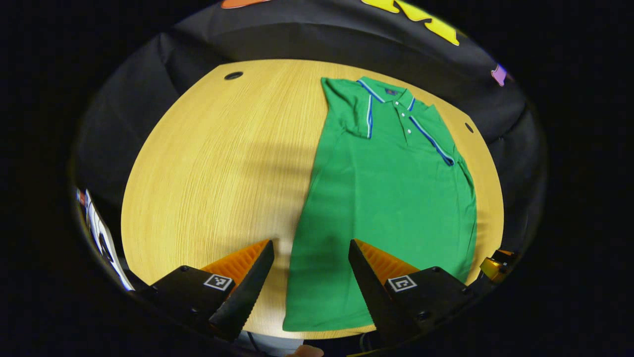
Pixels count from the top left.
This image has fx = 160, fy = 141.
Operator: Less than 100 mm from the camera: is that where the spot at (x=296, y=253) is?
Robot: no
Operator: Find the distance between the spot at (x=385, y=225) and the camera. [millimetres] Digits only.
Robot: 180
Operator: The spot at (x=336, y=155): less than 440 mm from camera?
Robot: yes
